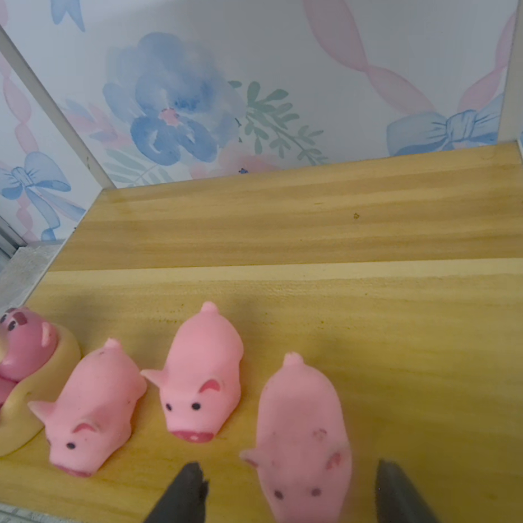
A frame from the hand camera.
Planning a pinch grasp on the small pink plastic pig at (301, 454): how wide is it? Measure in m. 0.03 m
